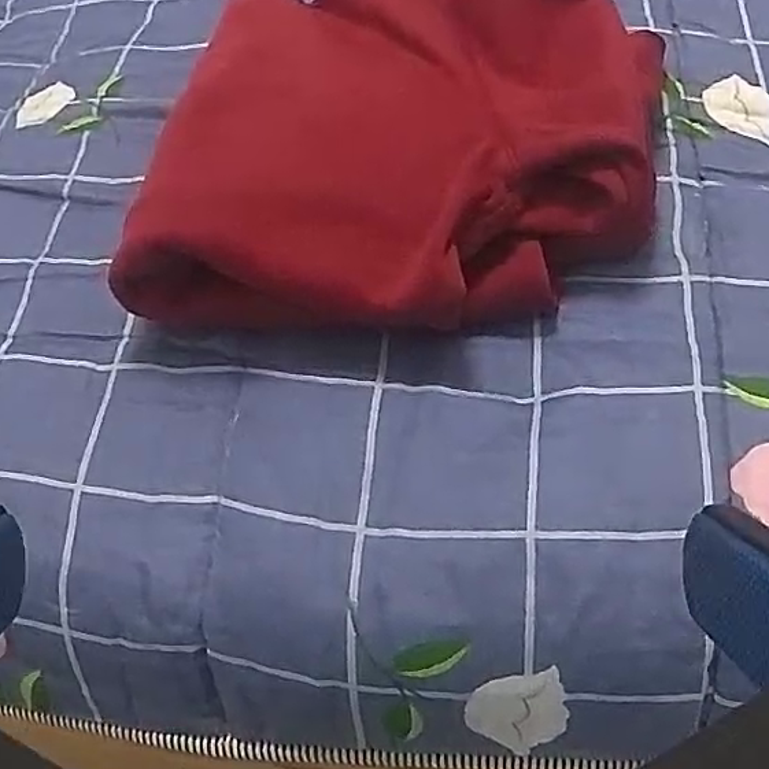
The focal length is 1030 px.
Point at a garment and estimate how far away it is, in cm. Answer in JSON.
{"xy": [411, 159], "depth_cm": 49.0}
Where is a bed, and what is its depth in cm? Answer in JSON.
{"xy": [342, 750], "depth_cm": 41.3}
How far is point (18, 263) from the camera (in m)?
0.573
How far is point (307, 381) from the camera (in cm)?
47.4
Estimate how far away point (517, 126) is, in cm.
49.6
